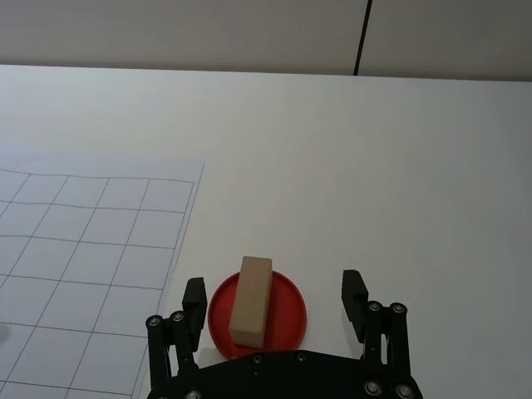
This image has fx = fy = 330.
The longest side of the stamp is approximately 54mm.
The real width of the stamp is roughly 21mm.
